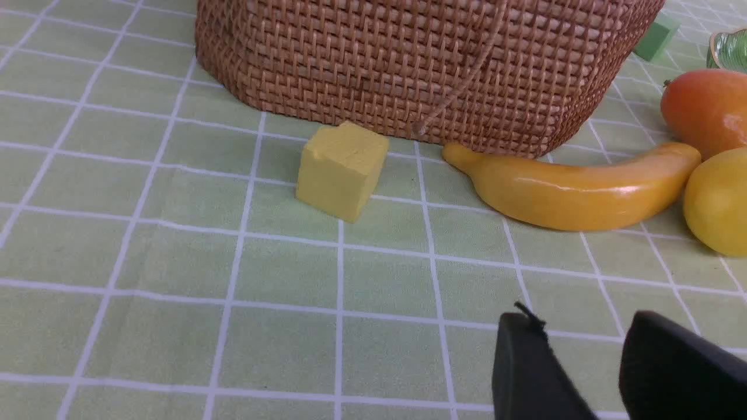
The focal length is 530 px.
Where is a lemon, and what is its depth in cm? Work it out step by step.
Position in the image: (716, 182)
Edge pixels: (715, 156), (715, 250)
Size in the image = 250 - 156 = 94 px
Physical size ≈ 5.6 cm
Distance from the camera = focal length · physical size / size in the image = 530 · 5.6 / 94 = 31.6 cm
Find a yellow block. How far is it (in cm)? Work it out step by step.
Position in the image: (343, 155)
Edge pixels: (321, 210), (357, 125)
Size in the image = √((357 - 321)² + (210 - 125)²) = 92 px
Physical size ≈ 4.7 cm
Distance from the camera = focal length · physical size / size in the image = 530 · 4.7 / 92 = 27.1 cm
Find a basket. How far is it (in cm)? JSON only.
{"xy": [478, 73], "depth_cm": 28.1}
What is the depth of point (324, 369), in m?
0.213
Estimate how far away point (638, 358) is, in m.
0.107
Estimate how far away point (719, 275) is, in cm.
34.1
